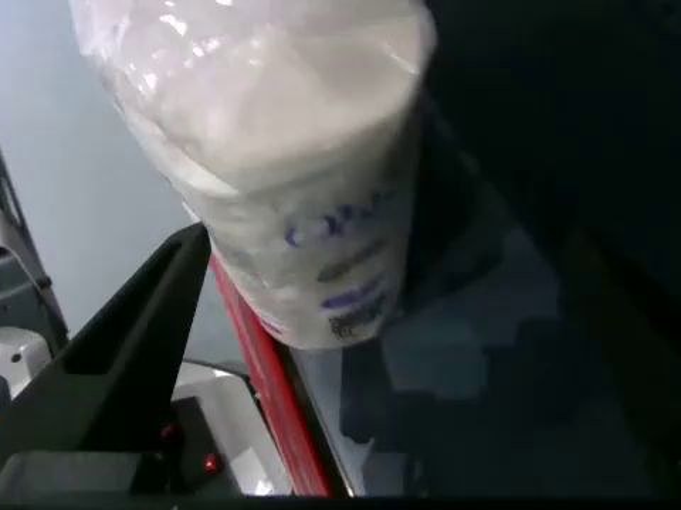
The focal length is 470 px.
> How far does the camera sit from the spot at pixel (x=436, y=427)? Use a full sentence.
The distance from the camera to the spot at pixel (x=436, y=427) is 213 millimetres.
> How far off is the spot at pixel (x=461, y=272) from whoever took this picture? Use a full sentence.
Seen from the camera, the spot at pixel (x=461, y=272) lies at a depth of 239 millimetres.
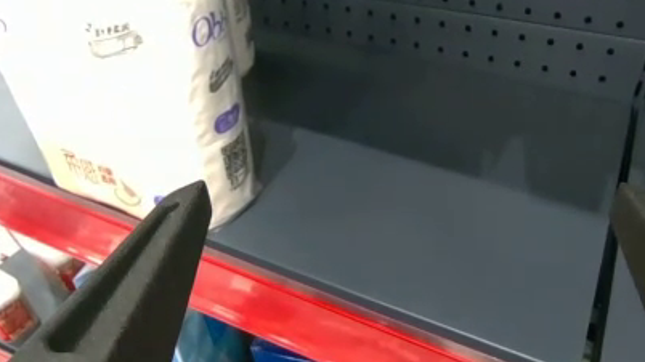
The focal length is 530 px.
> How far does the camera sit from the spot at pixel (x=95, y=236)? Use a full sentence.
The distance from the camera to the spot at pixel (x=95, y=236) is 413 millimetres.
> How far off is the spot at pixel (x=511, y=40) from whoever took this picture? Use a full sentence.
Seen from the camera, the spot at pixel (x=511, y=40) lies at a depth of 475 millimetres.
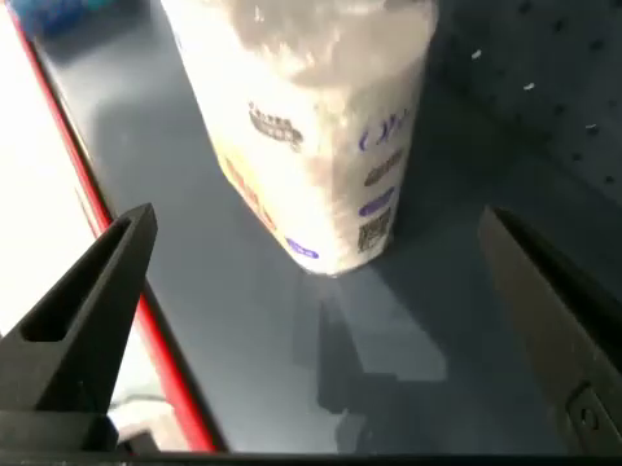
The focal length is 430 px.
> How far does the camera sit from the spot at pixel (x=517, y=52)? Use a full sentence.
The distance from the camera to the spot at pixel (x=517, y=52) is 292 millimetres.
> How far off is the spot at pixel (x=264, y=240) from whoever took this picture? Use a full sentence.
Seen from the camera, the spot at pixel (x=264, y=240) lies at a depth of 305 millimetres.
